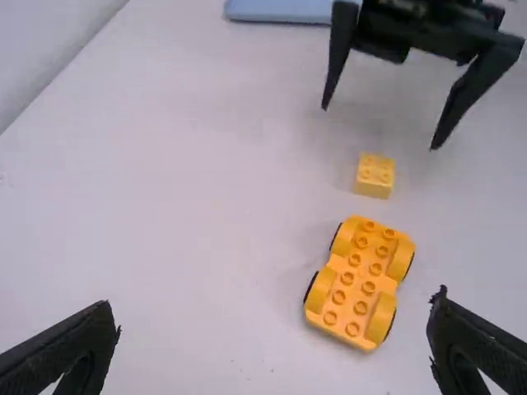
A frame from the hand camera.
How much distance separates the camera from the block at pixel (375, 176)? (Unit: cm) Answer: 28.8 cm.
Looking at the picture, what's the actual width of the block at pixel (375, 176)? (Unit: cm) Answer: 3.4 cm.
